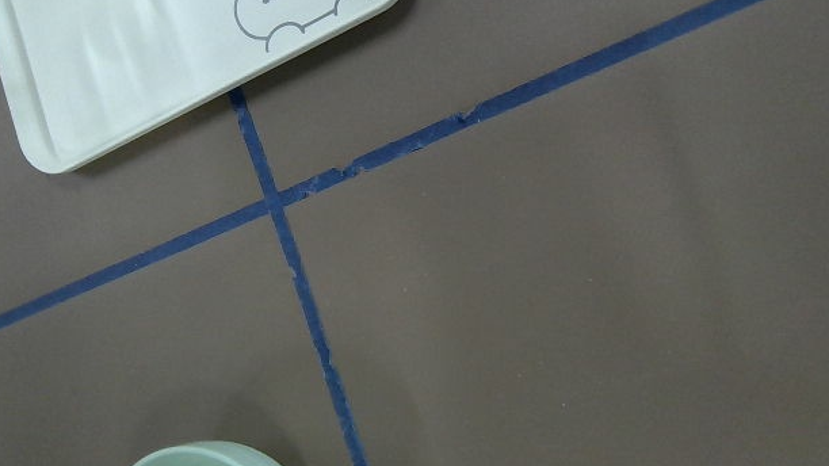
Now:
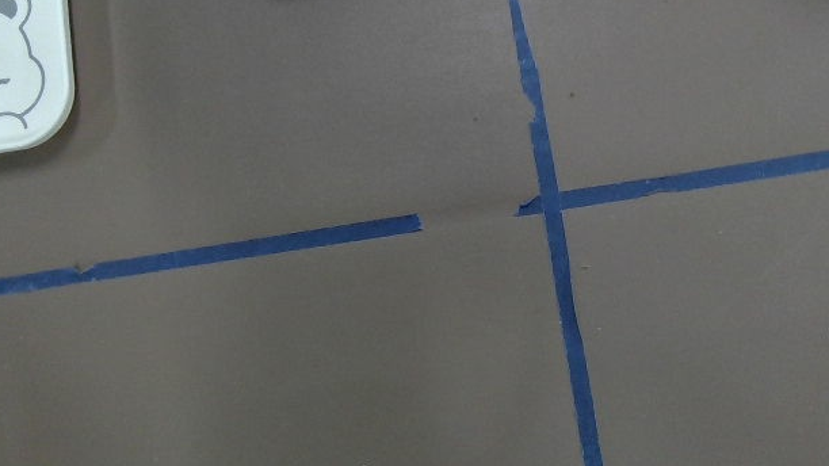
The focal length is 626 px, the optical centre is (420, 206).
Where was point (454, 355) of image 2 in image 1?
out of view
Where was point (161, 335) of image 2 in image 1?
[564, 157]
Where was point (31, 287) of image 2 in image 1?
[420, 144]
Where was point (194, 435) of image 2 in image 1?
[626, 249]
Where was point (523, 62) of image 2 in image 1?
out of view
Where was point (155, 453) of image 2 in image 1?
[587, 274]
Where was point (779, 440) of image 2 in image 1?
out of view
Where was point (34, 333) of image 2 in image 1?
[435, 187]
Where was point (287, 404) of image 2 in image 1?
[725, 195]
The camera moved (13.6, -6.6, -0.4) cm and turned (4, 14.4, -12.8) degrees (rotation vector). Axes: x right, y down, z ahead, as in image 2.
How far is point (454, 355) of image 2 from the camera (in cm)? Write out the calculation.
In image 1: out of view, so can't triangulate
Depth ≈ 33.7 cm
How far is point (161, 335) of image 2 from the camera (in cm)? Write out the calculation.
In image 1: (564, 157)
Lens distortion: small
Corrected for the turn = (564, 157) rotated by (-4, -14.4, 12.8) degrees = (408, 216)
Disparity in x = 408 − 161 = 247 px
Pixels from centre = 408 − 420 = -12 px
Depth = (focal length × move right − pixels from centre × move ahead) ÷ disparity = (626 × 13.6 − (-12) × (-0.4)) ÷ 247 = (8513.6 − 4.8) ÷ 247 = 8508.8 ÷ 247 = 34.4 cm
